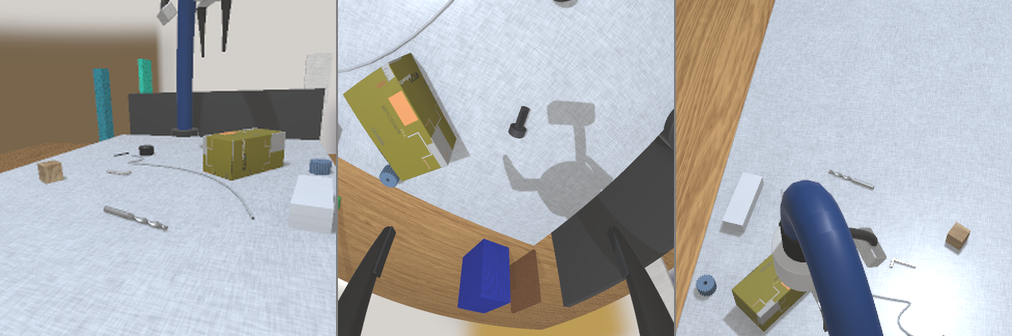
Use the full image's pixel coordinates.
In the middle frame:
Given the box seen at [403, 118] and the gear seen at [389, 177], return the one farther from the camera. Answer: The gear
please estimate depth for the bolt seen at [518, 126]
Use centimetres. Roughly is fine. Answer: 29 cm
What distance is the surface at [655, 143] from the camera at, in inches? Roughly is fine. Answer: 16 in
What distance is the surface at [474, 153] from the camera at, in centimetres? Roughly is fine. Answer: 33 cm
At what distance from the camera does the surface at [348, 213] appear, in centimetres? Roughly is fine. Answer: 176 cm
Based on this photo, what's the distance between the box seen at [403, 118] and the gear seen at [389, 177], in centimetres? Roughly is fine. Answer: 15 cm
